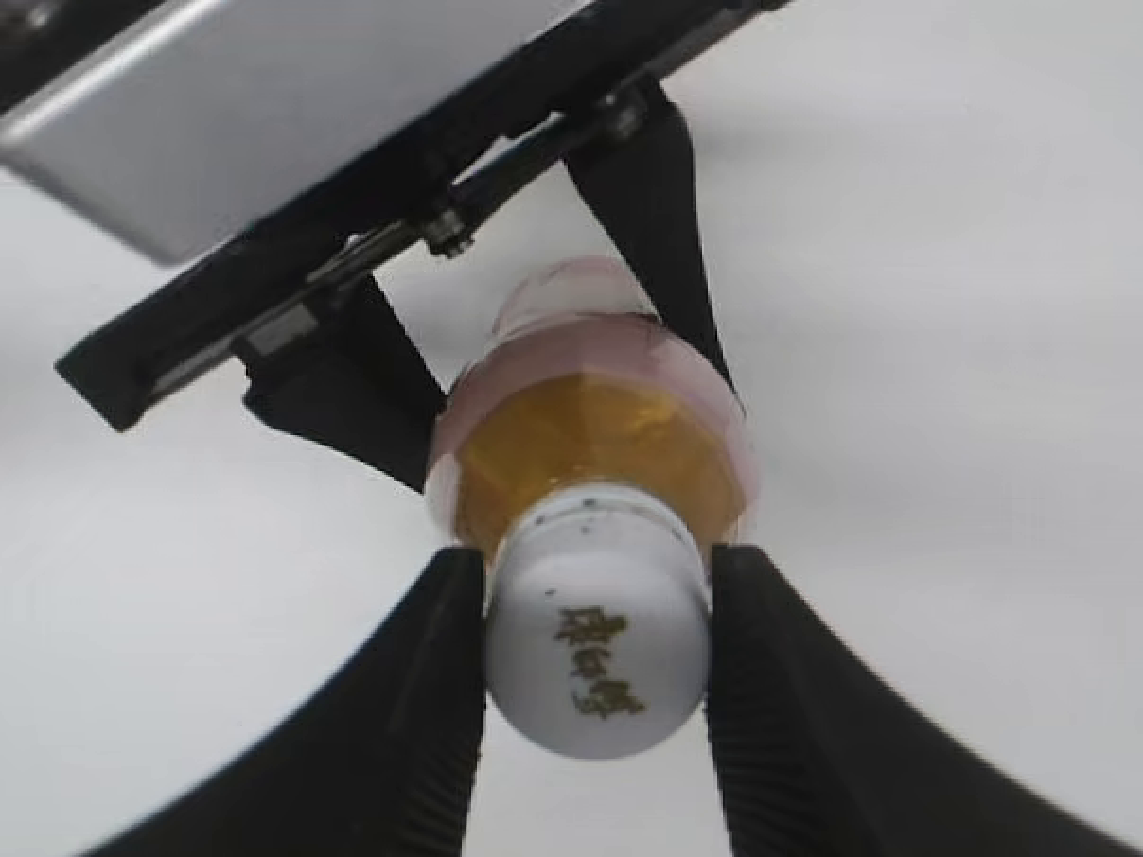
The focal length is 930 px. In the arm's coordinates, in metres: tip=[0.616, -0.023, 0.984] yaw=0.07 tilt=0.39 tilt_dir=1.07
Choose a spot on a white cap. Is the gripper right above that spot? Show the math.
White cap: at (597, 644)
Where the gripper would land: (601, 614)
Gap right in the picture ≈ -0.003 m
Gap up in the picture ≈ 0.000 m
Picture right, in the arm's axes = (cos(yaw), sin(yaw)) = (cos(0.07), sin(0.07)) = (0.998, 0.070)
Picture up, in the arm's axes = (-sin(yaw), cos(yaw)) = (-0.070, 0.998)
Move = gap right · picture right + gap up · picture up = -0.003 · (0.998, 0.070) + 0.000 · (-0.070, 0.998) = (-0.003, 0.000) m
Goal = tip + move = (0.616, -0.023) + (-0.003, 0.000) = (0.613, -0.023) m
Distance to move = √((-0.003)² + 0.000²) = 0.003 m
Lined up (within 0.02 m)? 0.003 < 0.02, so yes
